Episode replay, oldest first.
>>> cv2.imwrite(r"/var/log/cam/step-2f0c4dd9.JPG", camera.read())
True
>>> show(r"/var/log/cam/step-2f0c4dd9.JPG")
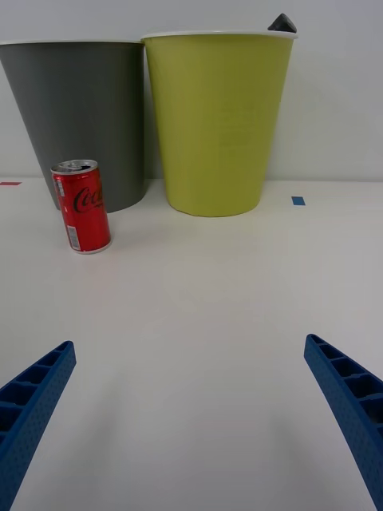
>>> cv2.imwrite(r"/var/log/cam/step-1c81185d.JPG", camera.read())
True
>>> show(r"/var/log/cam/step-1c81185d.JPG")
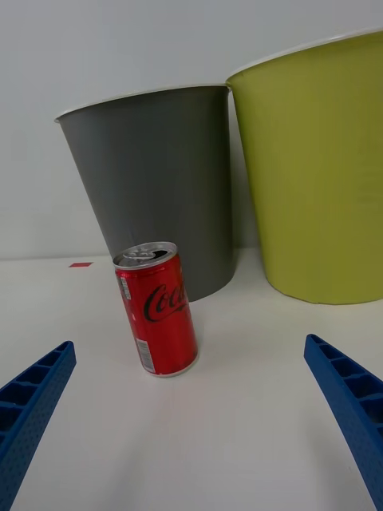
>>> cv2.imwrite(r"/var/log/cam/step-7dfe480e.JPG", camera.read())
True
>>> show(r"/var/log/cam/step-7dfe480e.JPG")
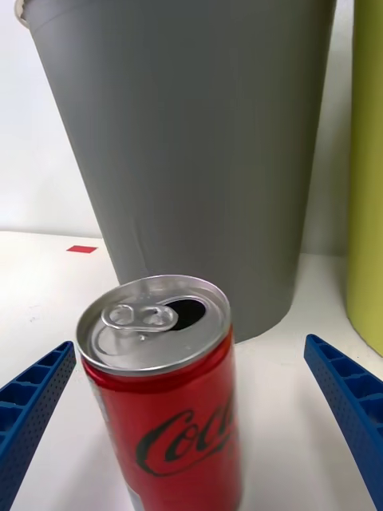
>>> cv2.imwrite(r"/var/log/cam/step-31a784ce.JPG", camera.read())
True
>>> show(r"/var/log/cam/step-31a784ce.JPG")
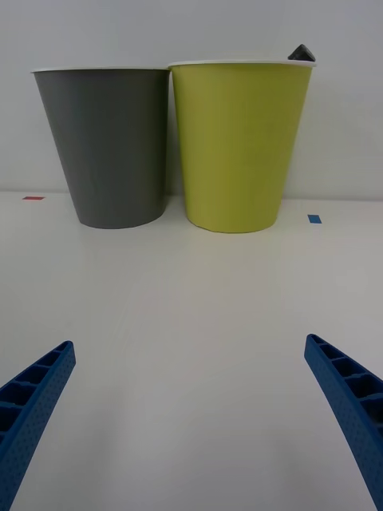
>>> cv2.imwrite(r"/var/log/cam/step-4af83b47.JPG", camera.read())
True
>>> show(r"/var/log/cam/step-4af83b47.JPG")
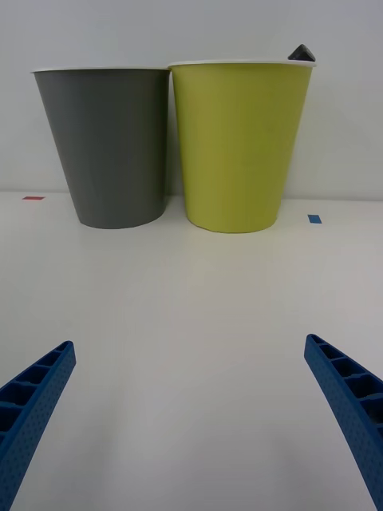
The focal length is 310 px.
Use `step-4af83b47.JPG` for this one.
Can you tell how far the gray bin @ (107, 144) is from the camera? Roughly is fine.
44 centimetres
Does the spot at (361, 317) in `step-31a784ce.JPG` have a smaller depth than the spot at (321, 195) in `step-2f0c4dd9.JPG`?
yes
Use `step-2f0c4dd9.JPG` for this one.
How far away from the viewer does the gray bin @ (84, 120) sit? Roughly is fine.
41 centimetres
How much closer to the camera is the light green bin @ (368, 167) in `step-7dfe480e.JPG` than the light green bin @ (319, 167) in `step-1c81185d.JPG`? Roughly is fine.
9 centimetres
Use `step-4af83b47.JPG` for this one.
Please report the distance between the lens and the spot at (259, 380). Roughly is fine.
25 centimetres
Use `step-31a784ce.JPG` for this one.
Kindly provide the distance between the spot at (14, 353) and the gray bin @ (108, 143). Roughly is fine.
30 centimetres
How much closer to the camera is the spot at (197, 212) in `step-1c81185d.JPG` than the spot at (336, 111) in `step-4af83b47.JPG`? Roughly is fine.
20 centimetres
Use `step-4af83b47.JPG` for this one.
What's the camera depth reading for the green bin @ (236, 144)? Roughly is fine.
42 centimetres
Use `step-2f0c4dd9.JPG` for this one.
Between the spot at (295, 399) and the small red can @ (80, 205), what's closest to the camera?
the spot at (295, 399)
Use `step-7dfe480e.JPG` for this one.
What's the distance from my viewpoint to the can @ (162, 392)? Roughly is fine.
9 centimetres
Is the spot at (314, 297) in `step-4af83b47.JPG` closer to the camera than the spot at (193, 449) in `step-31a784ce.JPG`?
no
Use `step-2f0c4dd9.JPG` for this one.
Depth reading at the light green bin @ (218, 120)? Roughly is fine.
39 centimetres
